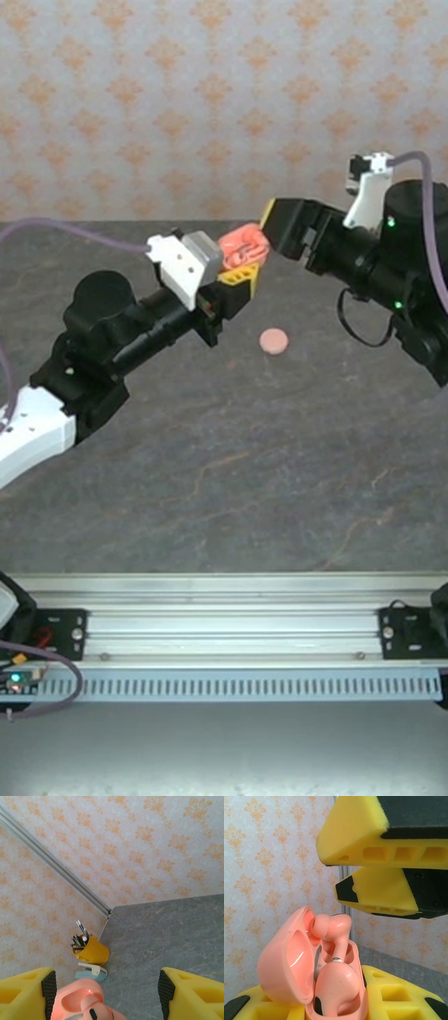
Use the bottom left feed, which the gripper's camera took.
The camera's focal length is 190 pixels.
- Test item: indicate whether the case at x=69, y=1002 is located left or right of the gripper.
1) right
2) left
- 2
